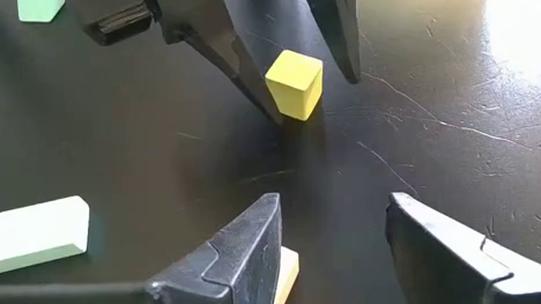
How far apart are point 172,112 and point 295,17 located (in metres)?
0.135

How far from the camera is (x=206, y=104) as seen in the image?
0.887 feet

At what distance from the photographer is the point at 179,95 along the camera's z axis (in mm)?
277

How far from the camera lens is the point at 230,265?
66 millimetres

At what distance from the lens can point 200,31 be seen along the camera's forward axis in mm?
180

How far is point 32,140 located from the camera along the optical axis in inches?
10.38

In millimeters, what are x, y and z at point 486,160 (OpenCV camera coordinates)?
(137, 5, 227)

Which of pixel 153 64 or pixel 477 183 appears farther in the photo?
pixel 153 64

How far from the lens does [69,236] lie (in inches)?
8.03

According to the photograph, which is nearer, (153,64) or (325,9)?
(325,9)

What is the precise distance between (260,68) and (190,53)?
0.060 m

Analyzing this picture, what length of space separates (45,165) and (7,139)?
40mm

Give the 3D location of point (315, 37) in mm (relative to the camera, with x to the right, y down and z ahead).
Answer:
(37, -93, 303)

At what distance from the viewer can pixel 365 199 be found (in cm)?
21.9

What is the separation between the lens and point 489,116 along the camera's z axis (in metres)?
0.246

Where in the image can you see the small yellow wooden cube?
(295, 84)

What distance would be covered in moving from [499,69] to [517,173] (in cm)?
9.3

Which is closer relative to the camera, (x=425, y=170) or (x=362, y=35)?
(x=425, y=170)
